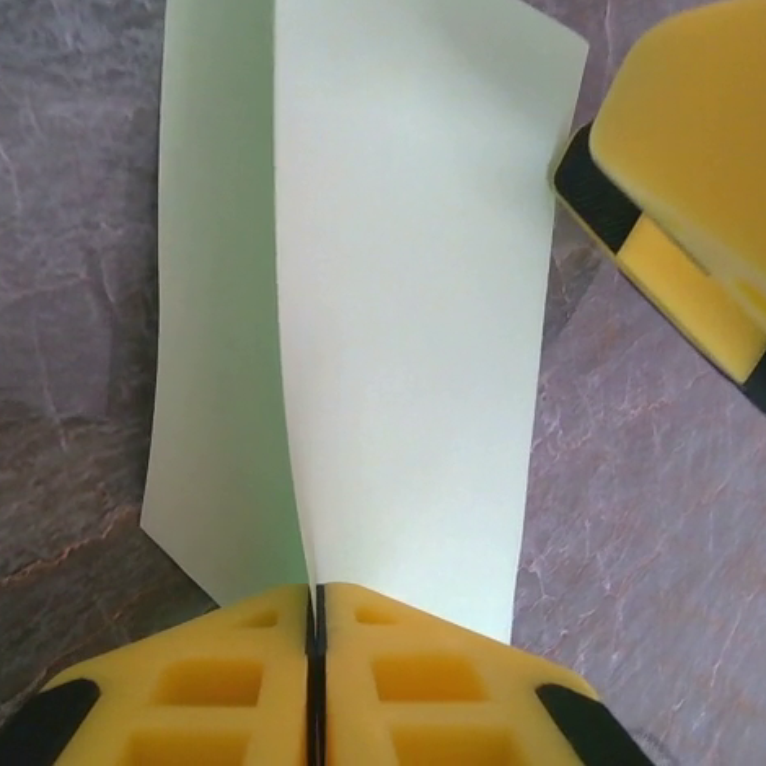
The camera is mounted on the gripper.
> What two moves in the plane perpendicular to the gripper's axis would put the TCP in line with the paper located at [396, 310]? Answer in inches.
right by 0.6 in, then up by 1.3 in
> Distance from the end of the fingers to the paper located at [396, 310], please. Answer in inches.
2.1 in
